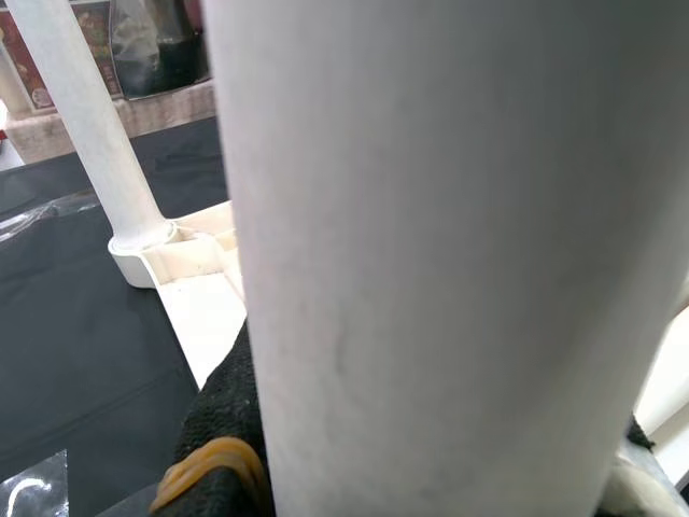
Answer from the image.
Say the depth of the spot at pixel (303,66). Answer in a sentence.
The spot at pixel (303,66) appears at a camera distance of 4.5 cm.
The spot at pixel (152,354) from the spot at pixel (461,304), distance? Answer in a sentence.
The actual distance between the spot at pixel (152,354) and the spot at pixel (461,304) is close to 28.0 cm.
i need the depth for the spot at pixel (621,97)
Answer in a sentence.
Looking through the camera, the spot at pixel (621,97) is about 4.2 cm away.
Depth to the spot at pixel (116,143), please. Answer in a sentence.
The spot at pixel (116,143) sits 32.1 cm from the camera.
